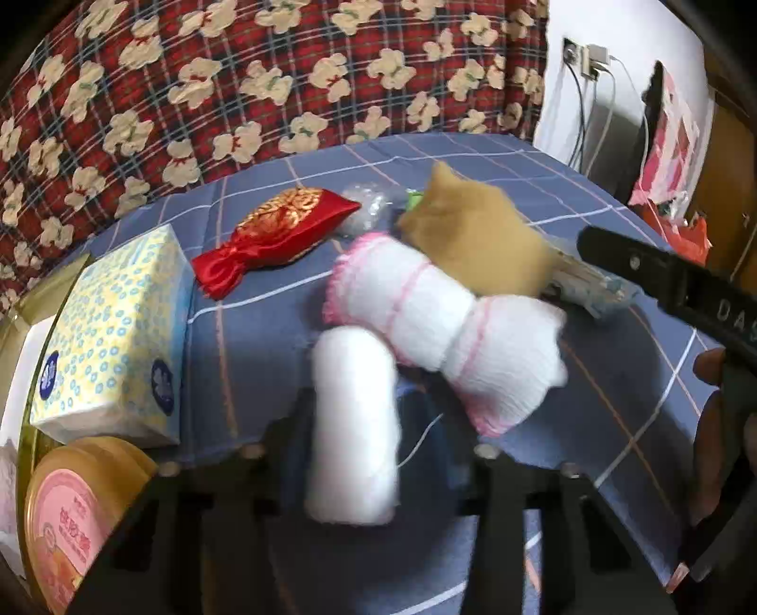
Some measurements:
Seen from the camera, is the motion left or right when the hand shifts sideways from where the pink-trimmed white towel roll at pixel (426, 331) is to where the red satin pouch at pixel (279, 237) is?
left

Which wording, closer to or farther from, turns 'the red satin pouch at pixel (279, 237) is ___ the lens than the pink-trimmed white towel roll at pixel (426, 331)' into an incorrect statement?
closer to

To shift a digital zoom from framing the pink-trimmed white towel roll at pixel (426, 331) to framing the red satin pouch at pixel (279, 237), which horizontal direction must the view pan in the image, left or right?
left

